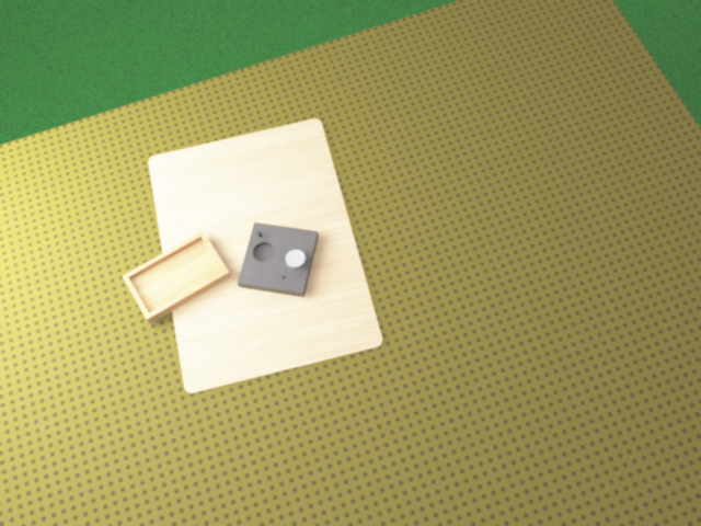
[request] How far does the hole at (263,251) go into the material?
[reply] around 0.8 centimeters
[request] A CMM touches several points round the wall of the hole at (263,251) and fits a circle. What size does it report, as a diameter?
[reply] around 3.0 centimeters
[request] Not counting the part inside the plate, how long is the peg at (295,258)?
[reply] around 1.0 centimeters
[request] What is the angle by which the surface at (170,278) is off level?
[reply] around 0°
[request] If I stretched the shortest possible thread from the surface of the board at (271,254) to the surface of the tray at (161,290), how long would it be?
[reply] around 1.4 centimeters
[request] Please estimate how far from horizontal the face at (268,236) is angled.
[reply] around 1°
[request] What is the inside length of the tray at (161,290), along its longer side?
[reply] around 11.2 centimeters
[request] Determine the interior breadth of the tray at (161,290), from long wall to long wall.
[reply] around 6.4 centimeters
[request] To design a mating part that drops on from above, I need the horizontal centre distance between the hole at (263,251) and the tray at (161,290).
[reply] around 12.2 centimeters
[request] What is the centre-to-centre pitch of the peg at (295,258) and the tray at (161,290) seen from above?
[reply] around 16.3 centimeters
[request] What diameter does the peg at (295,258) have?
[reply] around 2.6 centimeters
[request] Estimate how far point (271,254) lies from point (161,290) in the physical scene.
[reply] around 15.4 centimeters
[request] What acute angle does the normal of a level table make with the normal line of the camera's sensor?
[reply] around 27°
